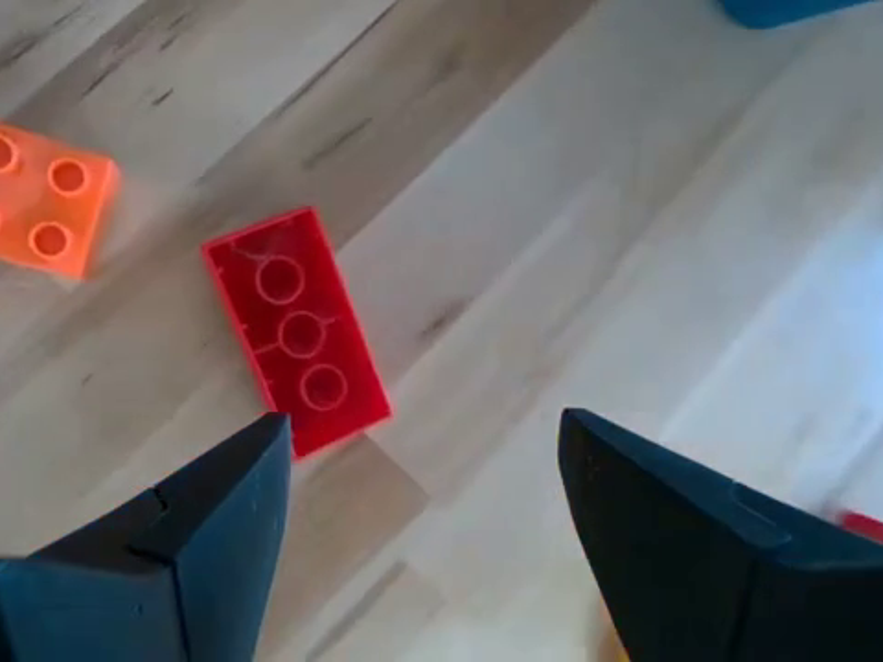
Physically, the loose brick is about 6.4 cm in length.
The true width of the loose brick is 3.2 cm.
